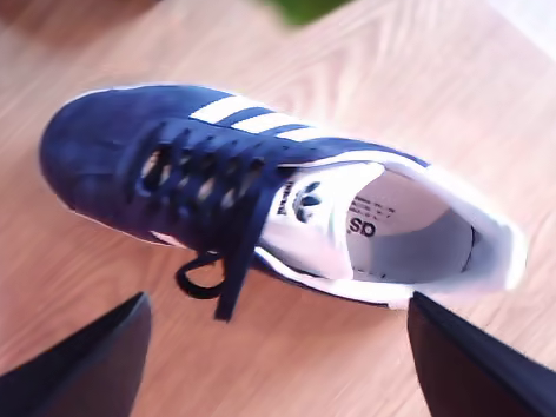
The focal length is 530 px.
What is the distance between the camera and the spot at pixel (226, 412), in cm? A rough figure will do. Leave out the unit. 34
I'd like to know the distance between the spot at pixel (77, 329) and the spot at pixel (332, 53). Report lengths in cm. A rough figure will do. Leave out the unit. 24
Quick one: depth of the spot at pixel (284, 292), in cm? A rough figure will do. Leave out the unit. 34
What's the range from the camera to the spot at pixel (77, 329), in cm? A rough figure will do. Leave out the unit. 34
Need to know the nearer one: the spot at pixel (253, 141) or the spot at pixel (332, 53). spot at pixel (253, 141)
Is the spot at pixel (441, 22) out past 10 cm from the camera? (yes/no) Yes.
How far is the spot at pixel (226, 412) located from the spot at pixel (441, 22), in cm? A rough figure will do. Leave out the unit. 28
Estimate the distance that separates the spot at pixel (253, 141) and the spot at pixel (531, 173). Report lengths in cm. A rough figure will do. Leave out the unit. 18
